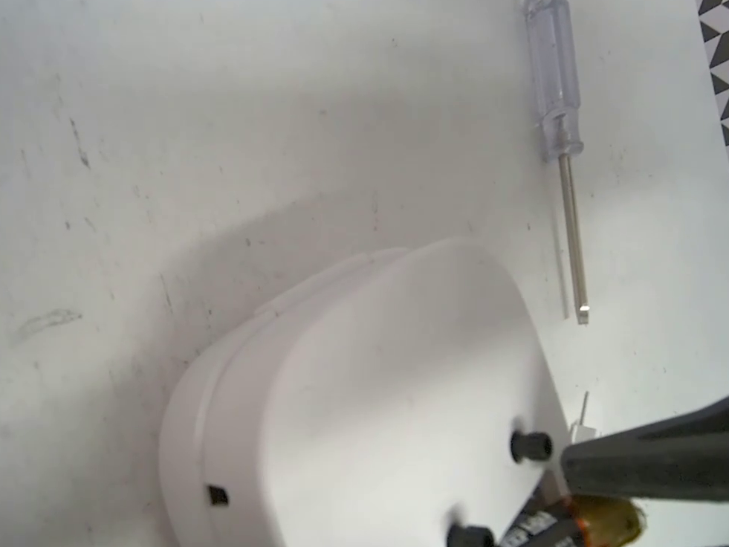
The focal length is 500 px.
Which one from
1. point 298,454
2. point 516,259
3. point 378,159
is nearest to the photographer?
point 298,454

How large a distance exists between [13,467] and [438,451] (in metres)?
0.077

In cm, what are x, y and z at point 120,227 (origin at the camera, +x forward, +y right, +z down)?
(9.6, -4.9, -0.9)

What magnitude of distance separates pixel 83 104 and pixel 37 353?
0.157 feet

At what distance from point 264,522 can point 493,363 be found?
6.5 centimetres

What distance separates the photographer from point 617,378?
0.266 metres

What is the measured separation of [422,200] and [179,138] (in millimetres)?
88

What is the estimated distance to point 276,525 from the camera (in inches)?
2.72

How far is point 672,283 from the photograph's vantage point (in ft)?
1.174

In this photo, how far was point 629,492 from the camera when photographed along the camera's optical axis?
0.118 meters

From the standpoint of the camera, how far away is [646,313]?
0.313m

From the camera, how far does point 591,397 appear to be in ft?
0.791

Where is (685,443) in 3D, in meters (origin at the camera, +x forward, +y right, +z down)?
(0.114, 0.065, 0.034)

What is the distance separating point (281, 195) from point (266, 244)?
0.014 m

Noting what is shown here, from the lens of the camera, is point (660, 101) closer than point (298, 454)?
No

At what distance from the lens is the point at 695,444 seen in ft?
0.368

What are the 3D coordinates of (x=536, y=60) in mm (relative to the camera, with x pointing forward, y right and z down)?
(261, 75, -89)

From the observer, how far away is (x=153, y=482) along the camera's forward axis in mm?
89

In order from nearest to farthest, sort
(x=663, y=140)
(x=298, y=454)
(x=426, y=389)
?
(x=298, y=454) → (x=426, y=389) → (x=663, y=140)

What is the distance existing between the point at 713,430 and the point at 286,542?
0.098 metres

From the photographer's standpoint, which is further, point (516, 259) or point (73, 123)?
point (516, 259)

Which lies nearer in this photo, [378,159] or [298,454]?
[298,454]

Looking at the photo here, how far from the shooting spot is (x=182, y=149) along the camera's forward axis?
0.111 metres
